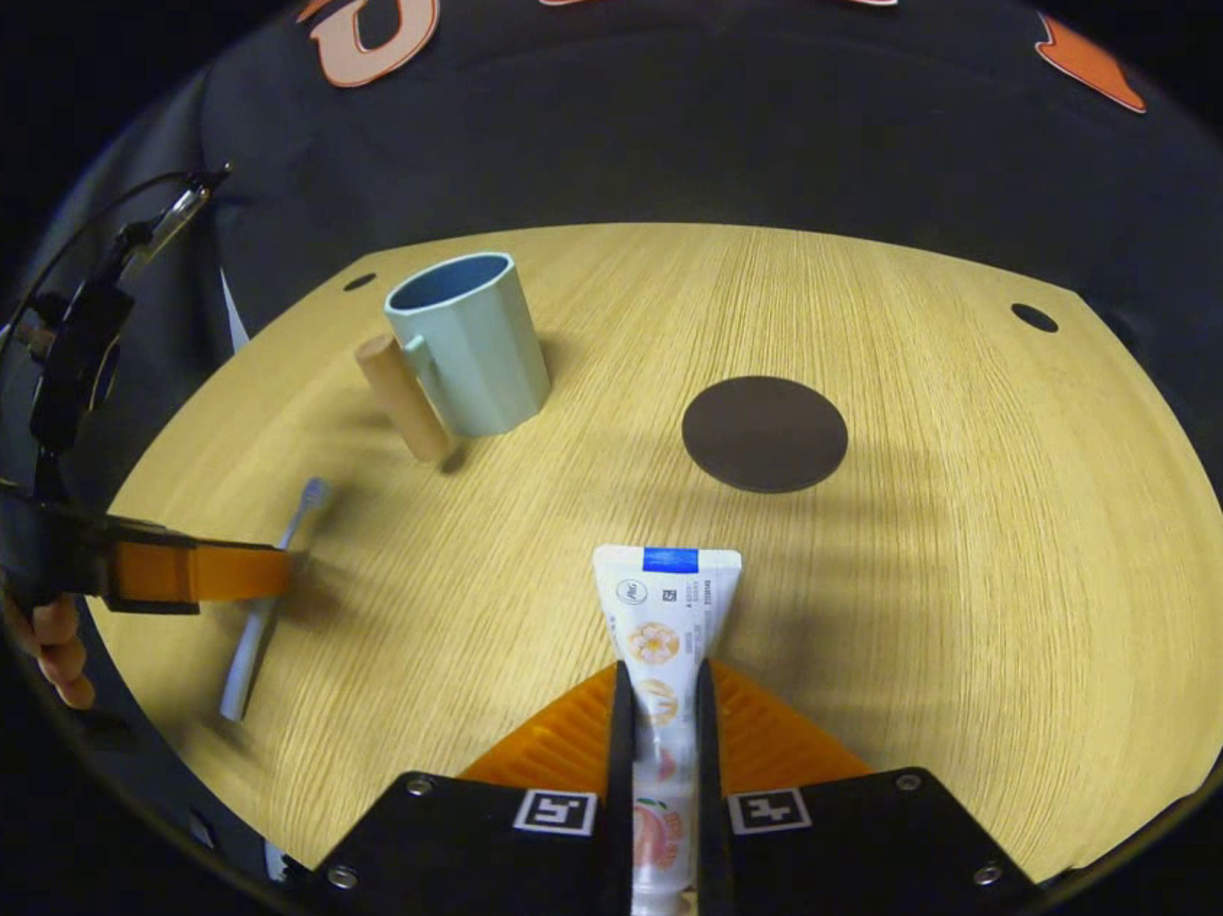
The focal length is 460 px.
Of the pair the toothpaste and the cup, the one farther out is the cup.
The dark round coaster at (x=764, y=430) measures 3.7 in across.
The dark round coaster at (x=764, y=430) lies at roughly 10.1 in from the camera.
